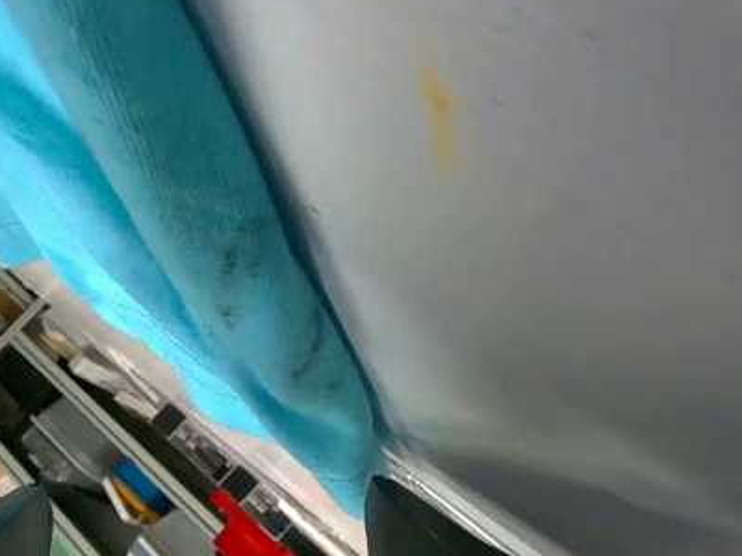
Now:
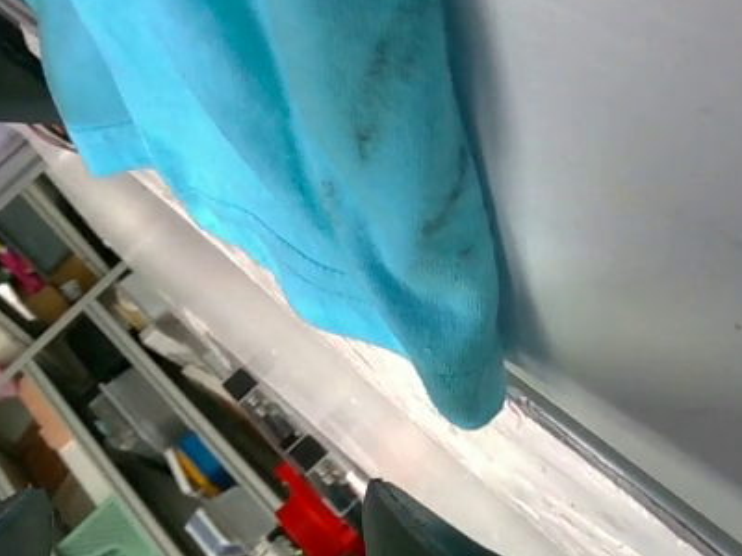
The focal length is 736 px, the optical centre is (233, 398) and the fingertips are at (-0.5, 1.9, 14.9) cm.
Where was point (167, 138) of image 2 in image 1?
[65, 251]
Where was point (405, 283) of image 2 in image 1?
[287, 405]
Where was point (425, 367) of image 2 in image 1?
[316, 473]
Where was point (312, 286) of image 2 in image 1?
[208, 389]
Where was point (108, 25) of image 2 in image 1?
out of view
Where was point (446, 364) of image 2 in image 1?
[333, 471]
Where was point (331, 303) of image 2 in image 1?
[227, 404]
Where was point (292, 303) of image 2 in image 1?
[192, 398]
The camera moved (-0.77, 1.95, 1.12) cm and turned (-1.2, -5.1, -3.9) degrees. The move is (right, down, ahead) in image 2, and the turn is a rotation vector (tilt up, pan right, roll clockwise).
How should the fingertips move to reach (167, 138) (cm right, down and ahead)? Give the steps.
Same point in image 1: (65, 251)
Lens distortion: small
Without the rotation = (65, 251) rotated by (1.2, 5.1, 3.9) degrees = (143, 229)
Disparity in y = 229 - 138 = 91 px
Pixels from centre = 229 - 398 = -169 px
Depth = (focal length * move down - pixels from centre * move ahead) / disparity = (736 * 1.95 - (-169) * 1.12) / 91 = (1435.2 - (-189.28)) / 91 = 1624.48 / 91 = 17.9 cm
Right of the camera = (x - centre x) * depth / focal length = (167 - 233) * 17.9 / 736 = -1.6 cm
Down from the camera = (y - centre y) * depth / focal length = (138 - 398) * 17.9 / 736 = -6.3 cm
From the fingertips = (right, down, depth) - fingertips = (-1.6, -6.3, 17.9) - (-0.5, 1.9, 14.9) = (-1.1, -8.2, 3.0) cm
Would closing now pinch that exact spot? no
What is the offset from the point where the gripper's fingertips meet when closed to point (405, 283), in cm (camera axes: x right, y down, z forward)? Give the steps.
Same point in image 1: (287, 405)
Lens distortion: small
Without the rotation = (287, 405) rotated by (1.2, 5.1, 3.9) degrees = (353, 396)
Disparity in y = 396 - 283 = 113 px
Pixels from centre = 396 - 398 = -2 px
Depth = (focal length * move down - pixels from centre * move ahead) / disparity = (736 * 1.95 - (-2) * 1.12) / 113 = (1435.2 - (-2.24)) / 113 = 1437.44 / 113 = 12.7 cm
Right of the camera = (x - centre x) * depth / focal length = (405 - 233) * 12.7 / 736 = 3.0 cm
Down from the camera = (y - centre y) * depth / focal length = (283 - 398) * 12.7 / 736 = -2.0 cm
From the fingertips = (right, down, depth) - fingertips = (3.0, -2.0, 12.7) - (-0.5, 1.9, 14.9) = (3.5, -3.9, -2.2) cm
Would closing now pinch that exact spot? no
